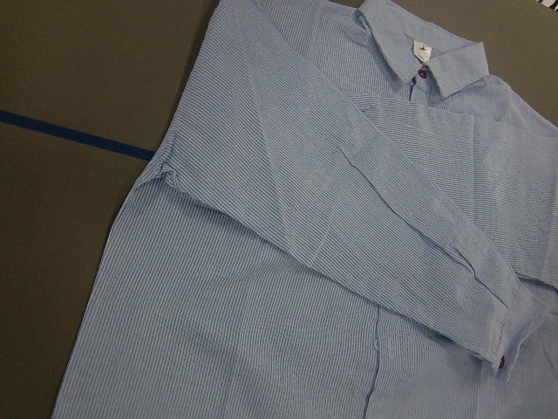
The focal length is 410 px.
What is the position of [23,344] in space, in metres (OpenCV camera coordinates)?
(-0.195, 0.101, 0.308)

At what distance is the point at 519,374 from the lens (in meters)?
0.455

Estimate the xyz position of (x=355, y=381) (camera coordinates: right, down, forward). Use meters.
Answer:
(0.072, 0.160, 0.385)

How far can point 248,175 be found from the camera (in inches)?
15.39

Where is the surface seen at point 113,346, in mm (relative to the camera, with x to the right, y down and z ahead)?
(-133, 108, 325)

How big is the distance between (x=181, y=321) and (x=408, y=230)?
25.2 cm

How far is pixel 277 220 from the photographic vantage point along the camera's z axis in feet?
1.278

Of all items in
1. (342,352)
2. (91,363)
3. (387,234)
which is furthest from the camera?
(387,234)

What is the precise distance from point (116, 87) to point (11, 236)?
0.513ft

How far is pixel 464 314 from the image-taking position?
1.419ft

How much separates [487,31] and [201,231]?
48.7 centimetres

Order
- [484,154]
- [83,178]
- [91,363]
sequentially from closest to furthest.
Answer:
1. [91,363]
2. [83,178]
3. [484,154]

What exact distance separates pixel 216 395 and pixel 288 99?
0.292 metres

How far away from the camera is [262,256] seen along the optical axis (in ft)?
1.238

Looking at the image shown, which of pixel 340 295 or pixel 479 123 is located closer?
pixel 340 295

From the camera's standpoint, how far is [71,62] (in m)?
0.363

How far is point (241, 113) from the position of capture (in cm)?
40.5

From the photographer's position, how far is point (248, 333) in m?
0.361

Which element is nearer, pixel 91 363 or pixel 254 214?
pixel 91 363

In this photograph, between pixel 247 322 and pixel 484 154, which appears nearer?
pixel 247 322

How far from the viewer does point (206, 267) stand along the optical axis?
0.362m

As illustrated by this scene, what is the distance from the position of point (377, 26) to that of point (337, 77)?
89 mm

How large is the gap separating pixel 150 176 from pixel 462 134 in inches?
14.64
